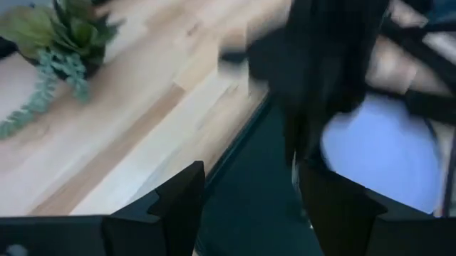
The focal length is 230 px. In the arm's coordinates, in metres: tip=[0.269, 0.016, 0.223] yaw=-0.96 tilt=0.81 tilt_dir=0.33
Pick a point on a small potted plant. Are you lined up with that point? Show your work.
Small potted plant: at (60, 35)
Spot straight below the gripper: (189, 212)
Gap right in the image ≈ -0.177 m
Gap up in the image ≈ 0.187 m
Image right, in the arm's axes = (cos(yaw), sin(yaw)) = (cos(-0.96), sin(-0.96)) = (0.574, -0.819)
Image up, in the arm's axes = (-sin(yaw), cos(yaw)) = (0.819, 0.574)
Move = gap right · image right + gap up · image up = -0.177 · (0.574, -0.819) + 0.187 · (0.819, 0.574) = (0.052, 0.252) m
Target = tip + move = (0.269, 0.016) + (0.052, 0.252) = (0.321, 0.268) m
Length of the move = √(0.052² + 0.252²) = 0.257 m
Lined up (within 0.02 m)? 0.257 ≥ 0.02, so no
